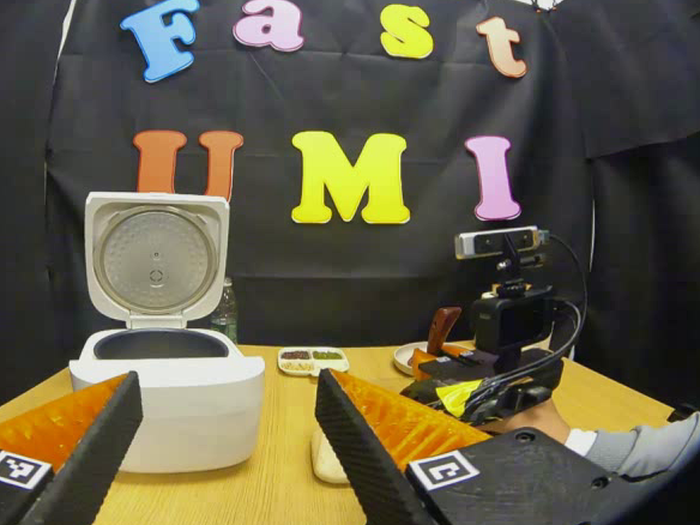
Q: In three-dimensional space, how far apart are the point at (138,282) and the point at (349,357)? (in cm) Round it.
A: 54 cm
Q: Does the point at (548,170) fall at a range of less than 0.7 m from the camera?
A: No
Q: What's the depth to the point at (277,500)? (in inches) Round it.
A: 15 in
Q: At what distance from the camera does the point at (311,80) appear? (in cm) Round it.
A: 100 cm
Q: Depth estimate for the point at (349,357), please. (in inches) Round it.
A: 36 in
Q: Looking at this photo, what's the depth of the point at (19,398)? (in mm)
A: 431 mm
